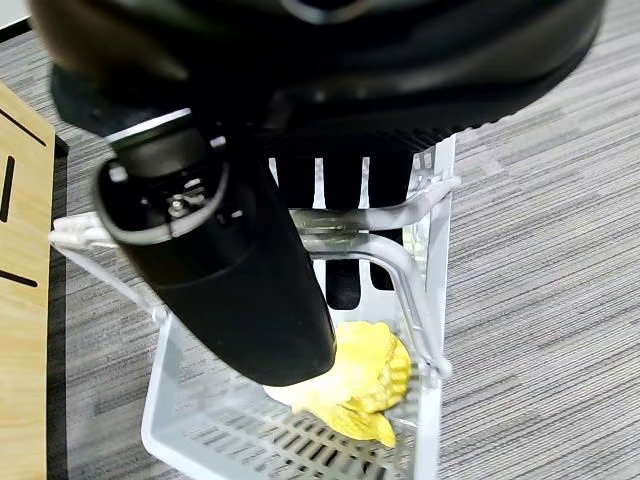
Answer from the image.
[request] Give me the direct distance from the surface at (9, 434) to the surface at (236, 341). Answer in cm.
[reply] about 71.3cm
[request] I'm wondering how far the surface at (243, 415) is from the surface at (474, 327). Answer in cm.
[reply] about 48.1cm
[request] How far is the surface at (9, 434) from where the picture was taken? Answer in cm.
[reply] about 49.1cm
